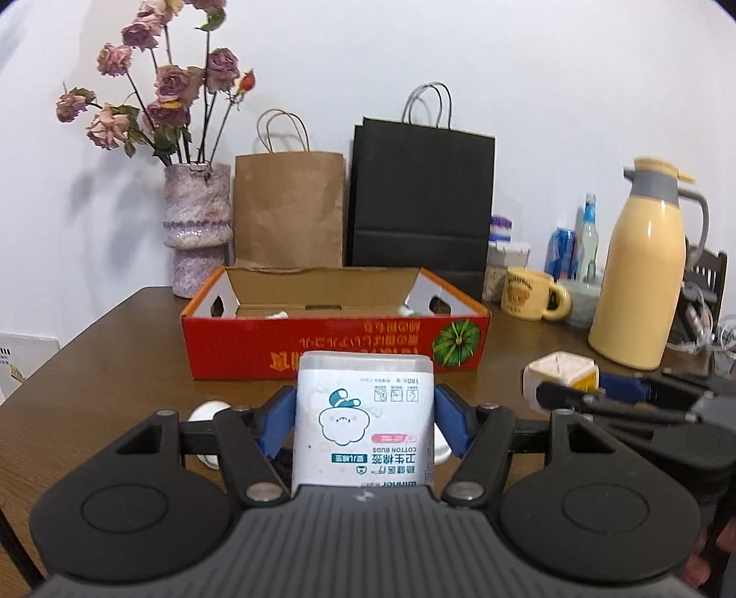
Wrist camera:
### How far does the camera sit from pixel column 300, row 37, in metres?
0.533 metres

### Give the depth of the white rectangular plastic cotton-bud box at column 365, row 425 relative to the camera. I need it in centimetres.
12.6 centimetres

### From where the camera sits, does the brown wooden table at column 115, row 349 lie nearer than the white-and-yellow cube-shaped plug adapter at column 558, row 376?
No

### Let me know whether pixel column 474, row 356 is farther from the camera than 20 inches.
No

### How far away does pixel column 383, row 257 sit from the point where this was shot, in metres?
0.594 metres

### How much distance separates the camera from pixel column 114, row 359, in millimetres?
336 millimetres

